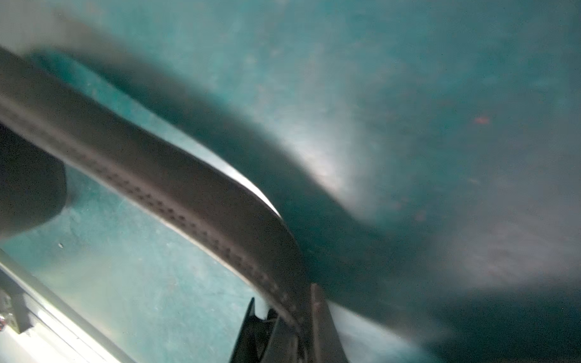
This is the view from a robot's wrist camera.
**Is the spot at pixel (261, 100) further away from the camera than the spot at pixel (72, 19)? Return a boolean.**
False

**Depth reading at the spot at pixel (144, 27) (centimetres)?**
9.6

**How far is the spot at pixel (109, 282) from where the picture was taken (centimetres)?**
17.5

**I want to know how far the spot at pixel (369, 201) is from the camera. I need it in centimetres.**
8.4

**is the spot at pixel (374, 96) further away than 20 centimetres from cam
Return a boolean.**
False

